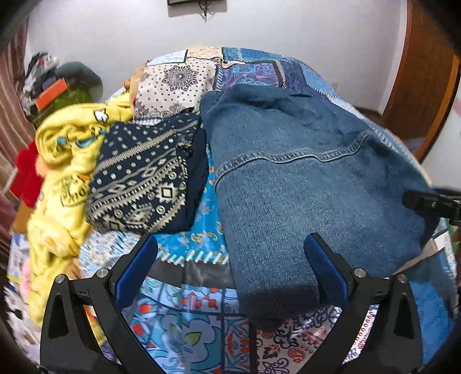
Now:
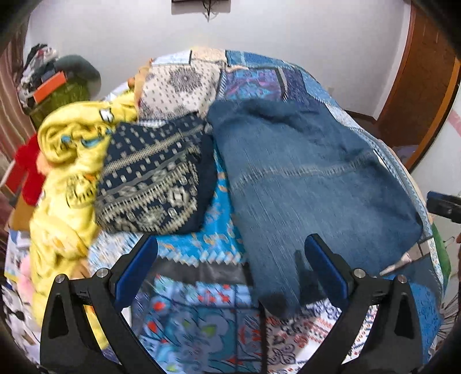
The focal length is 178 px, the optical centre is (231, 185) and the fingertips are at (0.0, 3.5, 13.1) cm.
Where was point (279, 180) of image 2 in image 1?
[264, 167]
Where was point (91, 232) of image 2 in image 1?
[83, 231]
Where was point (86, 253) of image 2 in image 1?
[78, 252]
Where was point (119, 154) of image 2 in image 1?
[111, 152]
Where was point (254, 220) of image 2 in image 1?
[233, 212]
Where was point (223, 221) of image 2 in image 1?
[213, 218]
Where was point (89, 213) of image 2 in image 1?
[81, 212]
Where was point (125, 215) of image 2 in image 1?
[113, 212]
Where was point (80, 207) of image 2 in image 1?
[72, 206]
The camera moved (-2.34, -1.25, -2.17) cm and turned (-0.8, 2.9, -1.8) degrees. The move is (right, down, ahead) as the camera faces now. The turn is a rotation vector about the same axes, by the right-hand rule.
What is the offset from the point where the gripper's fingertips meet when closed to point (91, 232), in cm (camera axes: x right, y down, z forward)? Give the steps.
Same point in image 1: (83, 231)
Lens distortion: too large to triangulate
Estimated depth ≈ 21.5 cm
Right of the camera ≈ -22.7 cm
Down from the camera ≈ 7.6 cm
Offset = (right, down, depth) - fingertips = (-22.7, 7.6, 21.5) - (0.0, 3.5, 13.1) = (-22.7, 4.1, 8.4) cm
Between the fingers? no
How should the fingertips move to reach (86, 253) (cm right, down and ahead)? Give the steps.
Same point in image 1: (78, 252)
Lens distortion: too large to triangulate
Estimated depth ≈ 19.6 cm
Right of the camera ≈ -23.0 cm
Down from the camera ≈ 10.9 cm
Offset = (right, down, depth) - fingertips = (-23.0, 10.9, 19.6) - (0.0, 3.5, 13.1) = (-23.0, 7.4, 6.5) cm
Between the fingers? no
